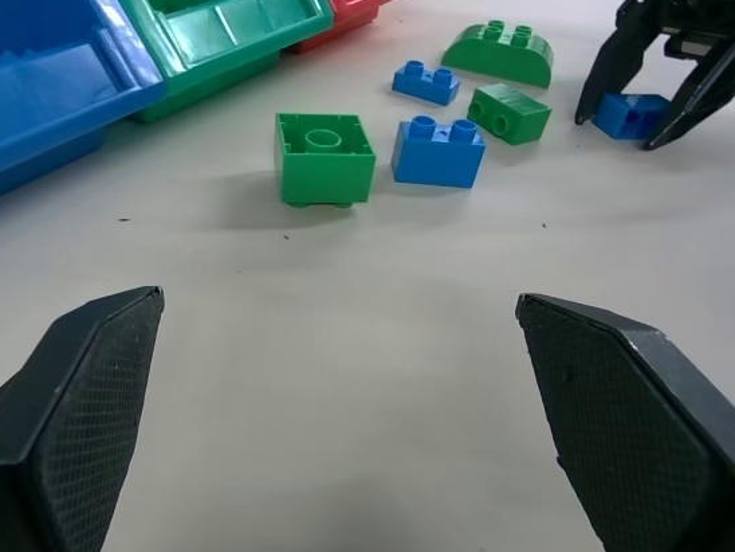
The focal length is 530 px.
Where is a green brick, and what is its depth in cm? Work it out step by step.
Position in the image: (503, 112)
Edge pixels: (473, 95), (543, 133)
Size in the image = √((543 - 473)² + (133 - 95)²) = 80 px
Physical size ≈ 3.7 cm
Depth = focal length · physical size / size in the image = 530 · 3.7 / 80 = 24.5 cm
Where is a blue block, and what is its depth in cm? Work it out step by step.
Position in the image: (435, 153)
Edge pixels: (394, 147), (481, 155)
Size in the image = √((481 - 394)² + (155 - 147)²) = 87 px
Physical size ≈ 3.3 cm
Depth = focal length · physical size / size in the image = 530 · 3.3 / 87 = 20.1 cm
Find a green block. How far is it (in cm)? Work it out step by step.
Position in the image: (325, 156)
Edge pixels: (276, 160), (374, 160)
Size in the image = 374 - 276 = 98 px
Physical size ≈ 3.3 cm
Depth = focal length · physical size / size in the image = 530 · 3.3 / 98 = 17.8 cm
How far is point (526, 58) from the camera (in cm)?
29.5
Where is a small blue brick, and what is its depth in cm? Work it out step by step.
Position in the image: (625, 116)
Edge pixels: (629, 138), (631, 95)
Size in the image = √((631 - 629)² + (138 - 95)²) = 43 px
Physical size ≈ 2.0 cm
Depth = focal length · physical size / size in the image = 530 · 2.0 / 43 = 24.7 cm
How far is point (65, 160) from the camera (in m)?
0.19
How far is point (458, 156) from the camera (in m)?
0.20
